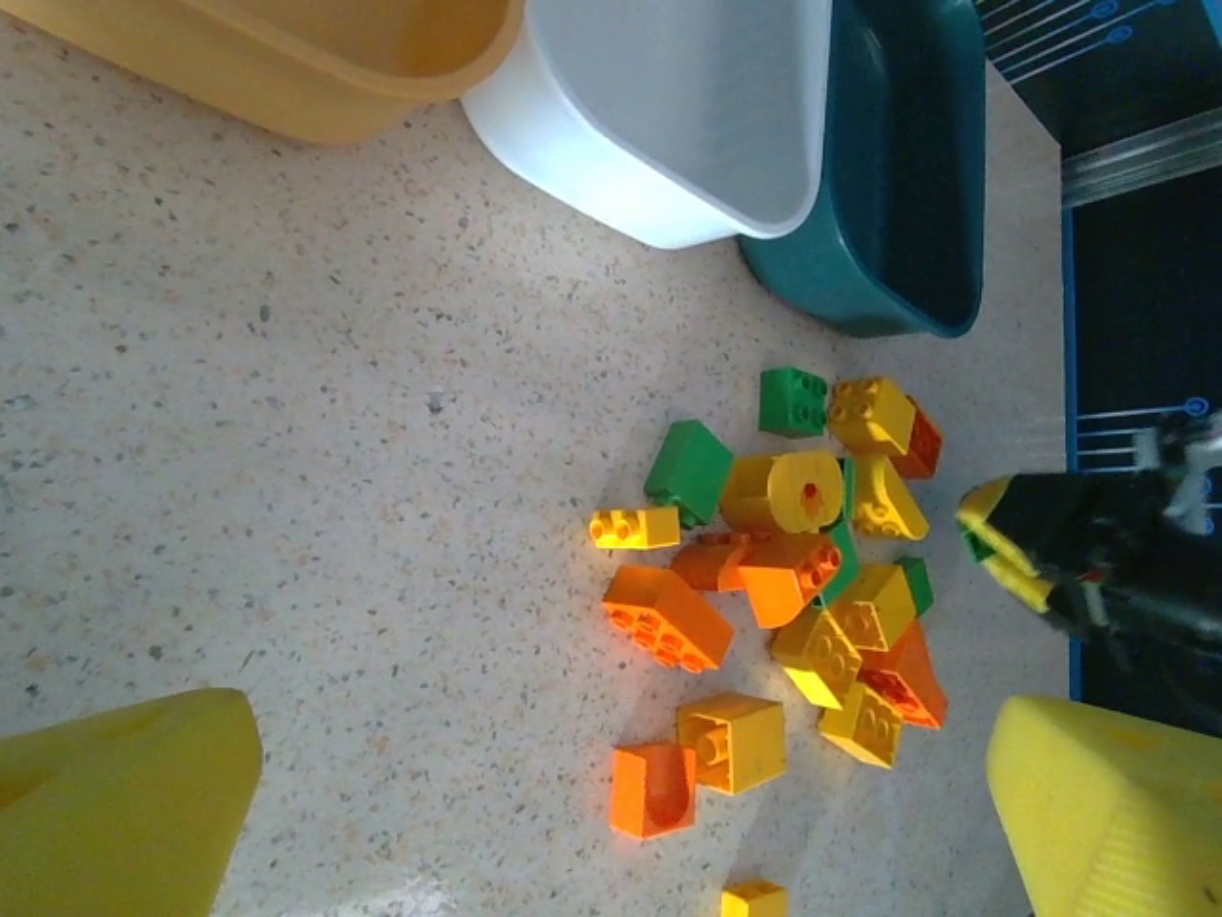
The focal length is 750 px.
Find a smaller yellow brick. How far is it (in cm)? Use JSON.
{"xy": [631, 530], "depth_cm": 29.2}
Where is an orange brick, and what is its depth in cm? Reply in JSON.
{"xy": [652, 602], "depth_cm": 29.4}
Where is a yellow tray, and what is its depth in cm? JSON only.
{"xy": [325, 71], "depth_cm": 18.3}
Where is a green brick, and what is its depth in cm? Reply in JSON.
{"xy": [690, 476], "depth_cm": 33.2}
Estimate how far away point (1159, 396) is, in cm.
69.8
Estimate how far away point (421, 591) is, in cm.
26.1
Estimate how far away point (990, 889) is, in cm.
52.9
